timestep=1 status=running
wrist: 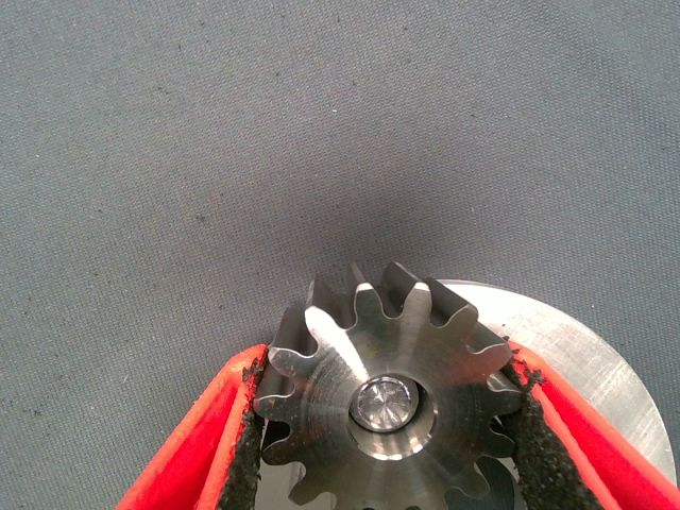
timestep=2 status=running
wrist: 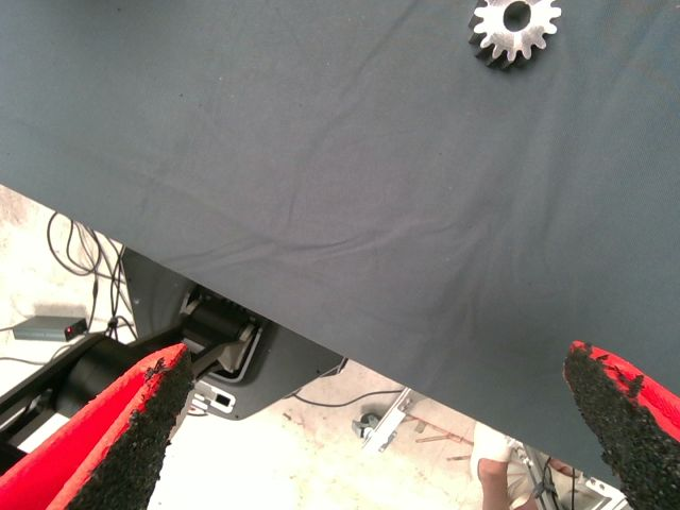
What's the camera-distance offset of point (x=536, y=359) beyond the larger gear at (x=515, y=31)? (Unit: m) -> 0.073 metres
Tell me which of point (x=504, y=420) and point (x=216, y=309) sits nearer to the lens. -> point (x=504, y=420)
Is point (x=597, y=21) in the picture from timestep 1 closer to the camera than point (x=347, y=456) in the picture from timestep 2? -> yes
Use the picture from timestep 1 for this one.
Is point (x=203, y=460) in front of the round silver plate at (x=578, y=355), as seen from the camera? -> yes
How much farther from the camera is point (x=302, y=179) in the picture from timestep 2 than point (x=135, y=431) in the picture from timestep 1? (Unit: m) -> 0.211 metres
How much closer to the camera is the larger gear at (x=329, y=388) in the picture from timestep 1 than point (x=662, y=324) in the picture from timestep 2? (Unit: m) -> 0.238 metres
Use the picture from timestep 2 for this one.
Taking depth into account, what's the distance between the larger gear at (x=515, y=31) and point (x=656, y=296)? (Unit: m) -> 0.222 metres
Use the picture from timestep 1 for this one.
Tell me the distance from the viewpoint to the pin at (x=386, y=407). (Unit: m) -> 0.076 metres
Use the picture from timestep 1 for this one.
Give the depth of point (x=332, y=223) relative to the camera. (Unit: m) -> 0.106 metres
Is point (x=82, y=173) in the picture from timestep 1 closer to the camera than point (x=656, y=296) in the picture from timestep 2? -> yes
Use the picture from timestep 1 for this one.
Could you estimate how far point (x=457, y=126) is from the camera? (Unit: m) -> 0.105 metres
